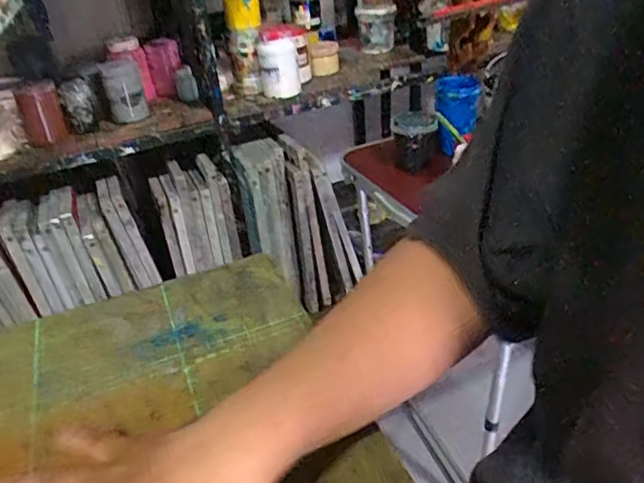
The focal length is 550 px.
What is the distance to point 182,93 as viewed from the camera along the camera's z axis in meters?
1.54

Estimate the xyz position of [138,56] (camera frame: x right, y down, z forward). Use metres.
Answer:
(-0.423, -0.426, 1.261)

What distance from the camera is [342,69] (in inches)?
59.69

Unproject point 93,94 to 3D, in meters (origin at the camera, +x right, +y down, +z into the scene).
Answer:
(-0.512, -0.328, 1.226)

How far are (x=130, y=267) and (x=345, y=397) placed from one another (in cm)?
116.7

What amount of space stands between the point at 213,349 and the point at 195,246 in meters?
1.05

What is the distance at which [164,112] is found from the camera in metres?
1.29

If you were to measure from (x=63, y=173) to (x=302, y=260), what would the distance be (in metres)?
0.63

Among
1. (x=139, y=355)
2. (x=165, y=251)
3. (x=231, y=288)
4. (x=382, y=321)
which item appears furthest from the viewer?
(x=165, y=251)

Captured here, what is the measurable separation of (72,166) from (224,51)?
1.420ft

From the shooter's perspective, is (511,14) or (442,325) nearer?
(442,325)

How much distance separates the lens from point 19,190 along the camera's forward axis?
1.23 m

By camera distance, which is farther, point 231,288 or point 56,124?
point 56,124

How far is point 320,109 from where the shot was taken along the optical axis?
1.39m

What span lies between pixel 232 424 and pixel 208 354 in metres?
0.14

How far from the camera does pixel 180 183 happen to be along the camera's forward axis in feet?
4.29

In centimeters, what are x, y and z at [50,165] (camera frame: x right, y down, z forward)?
(-60.7, -17.0, 122.7)

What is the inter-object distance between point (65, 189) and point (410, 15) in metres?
1.04

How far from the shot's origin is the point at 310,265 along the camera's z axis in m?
1.54

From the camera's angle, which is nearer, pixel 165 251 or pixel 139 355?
pixel 139 355

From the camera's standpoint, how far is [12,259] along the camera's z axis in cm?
121.6

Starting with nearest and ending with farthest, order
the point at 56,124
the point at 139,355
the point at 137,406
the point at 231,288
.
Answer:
the point at 137,406, the point at 139,355, the point at 231,288, the point at 56,124

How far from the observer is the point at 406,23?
1.57 meters
